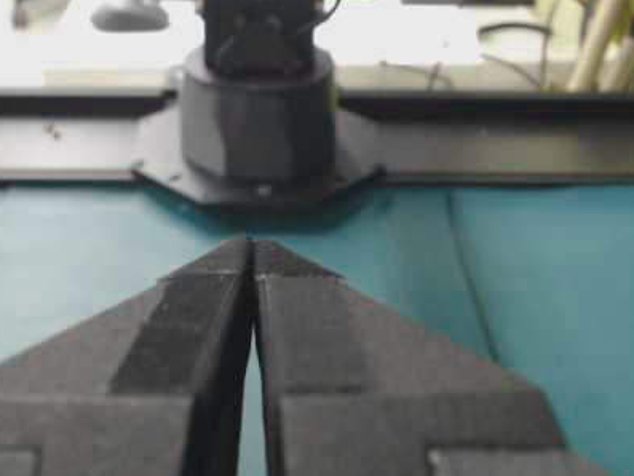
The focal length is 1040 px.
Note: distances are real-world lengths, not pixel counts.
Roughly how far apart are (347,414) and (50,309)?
603 mm

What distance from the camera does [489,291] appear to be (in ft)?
2.267

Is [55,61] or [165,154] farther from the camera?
[55,61]

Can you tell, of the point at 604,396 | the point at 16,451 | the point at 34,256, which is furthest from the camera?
the point at 34,256

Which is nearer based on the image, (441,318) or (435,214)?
(441,318)

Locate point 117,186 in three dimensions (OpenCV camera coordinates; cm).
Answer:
(-15.7, -4.1, 80.8)

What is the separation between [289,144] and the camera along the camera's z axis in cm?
75.2

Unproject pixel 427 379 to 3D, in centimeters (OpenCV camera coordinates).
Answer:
(1.0, 1.3, 9.5)

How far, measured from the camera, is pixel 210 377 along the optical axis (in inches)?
4.27

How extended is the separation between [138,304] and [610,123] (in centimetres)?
87.5

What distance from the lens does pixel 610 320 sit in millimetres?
667

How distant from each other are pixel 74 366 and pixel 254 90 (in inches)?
24.99

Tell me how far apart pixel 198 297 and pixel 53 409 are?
0.114 feet

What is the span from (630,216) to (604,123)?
0.177 metres

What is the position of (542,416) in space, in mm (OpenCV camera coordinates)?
(18, 15, 86)

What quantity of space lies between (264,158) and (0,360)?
24.3cm

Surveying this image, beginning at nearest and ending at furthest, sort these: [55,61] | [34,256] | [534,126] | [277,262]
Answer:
[277,262] < [34,256] < [534,126] < [55,61]

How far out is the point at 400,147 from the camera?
0.883 metres

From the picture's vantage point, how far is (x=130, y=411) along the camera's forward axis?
0.291 ft

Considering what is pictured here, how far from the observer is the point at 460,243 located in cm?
74.3

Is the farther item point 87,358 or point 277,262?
point 277,262

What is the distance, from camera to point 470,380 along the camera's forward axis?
9.4 centimetres

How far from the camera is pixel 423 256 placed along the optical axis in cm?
72.6
